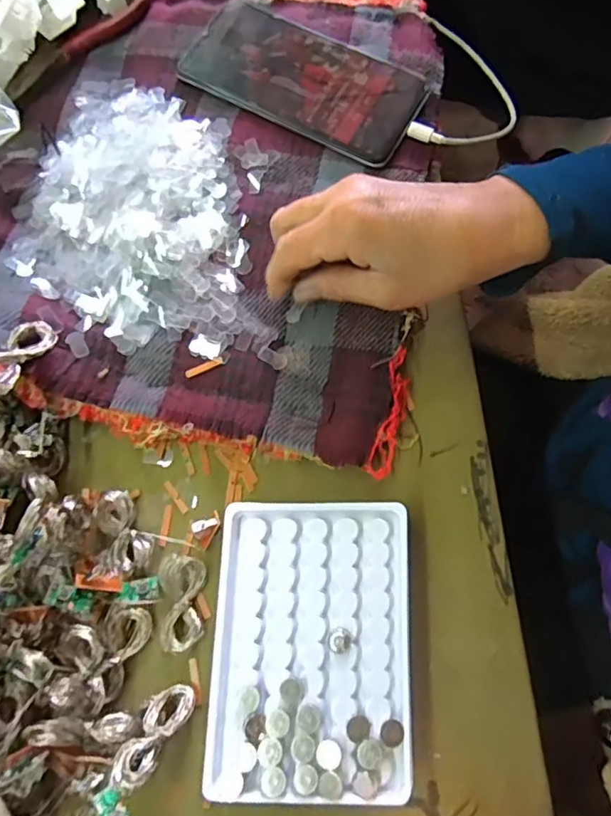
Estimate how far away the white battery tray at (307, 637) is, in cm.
28.4
